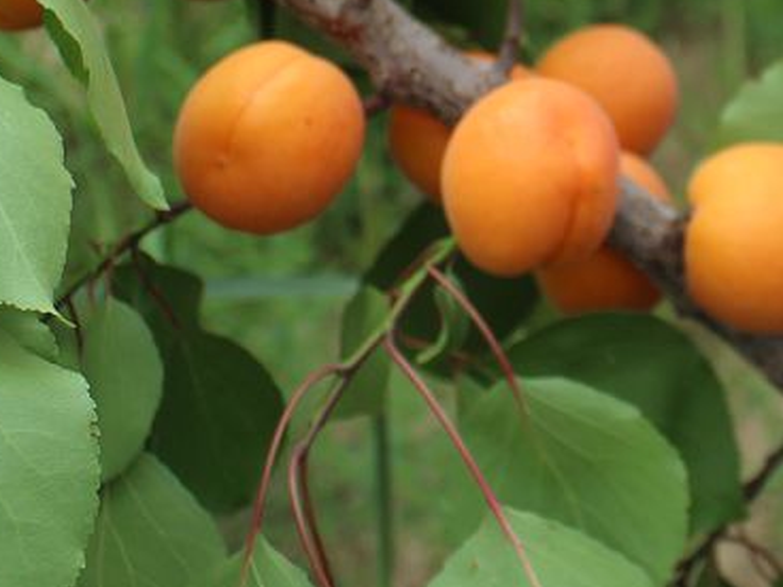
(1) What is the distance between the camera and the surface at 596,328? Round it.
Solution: 24 in
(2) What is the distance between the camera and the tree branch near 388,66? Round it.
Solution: 23 in
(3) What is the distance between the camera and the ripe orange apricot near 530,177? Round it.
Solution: 21 in
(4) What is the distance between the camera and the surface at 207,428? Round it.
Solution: 24 in
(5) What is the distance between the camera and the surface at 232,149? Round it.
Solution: 22 in
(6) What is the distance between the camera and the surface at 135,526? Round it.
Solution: 21 in
